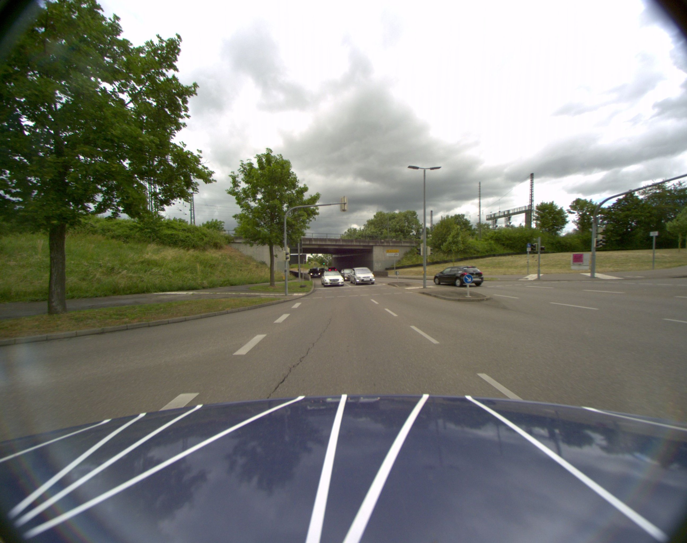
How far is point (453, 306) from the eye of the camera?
10.4m

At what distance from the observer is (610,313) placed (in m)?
7.59

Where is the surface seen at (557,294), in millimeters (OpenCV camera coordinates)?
(10548, 1033, 11979)

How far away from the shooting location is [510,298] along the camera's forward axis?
11.6 m

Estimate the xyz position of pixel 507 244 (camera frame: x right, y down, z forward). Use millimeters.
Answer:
(30532, -5522, 45335)

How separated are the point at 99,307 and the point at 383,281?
23295 mm

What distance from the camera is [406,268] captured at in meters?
40.1

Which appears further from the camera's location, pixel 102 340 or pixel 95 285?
pixel 95 285

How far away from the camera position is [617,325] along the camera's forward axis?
20.4 ft

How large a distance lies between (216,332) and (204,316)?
8.47 feet

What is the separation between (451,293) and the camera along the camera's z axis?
14.1 meters

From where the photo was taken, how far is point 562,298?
1104cm

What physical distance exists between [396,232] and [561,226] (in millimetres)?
37744

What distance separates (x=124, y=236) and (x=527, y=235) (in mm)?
60545

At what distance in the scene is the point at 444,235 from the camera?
40.8 m

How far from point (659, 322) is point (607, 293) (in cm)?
646

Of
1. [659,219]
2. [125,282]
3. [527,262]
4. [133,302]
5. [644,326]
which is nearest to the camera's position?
[644,326]

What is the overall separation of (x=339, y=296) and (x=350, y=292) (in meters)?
3.54

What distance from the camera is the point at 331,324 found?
767 cm

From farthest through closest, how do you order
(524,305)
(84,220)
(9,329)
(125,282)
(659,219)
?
(659,219), (125,282), (524,305), (84,220), (9,329)

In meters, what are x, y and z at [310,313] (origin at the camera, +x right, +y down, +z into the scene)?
(-1.40, 1.60, 9.82)

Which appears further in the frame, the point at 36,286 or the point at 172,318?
the point at 36,286

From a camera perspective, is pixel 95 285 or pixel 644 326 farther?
pixel 95 285
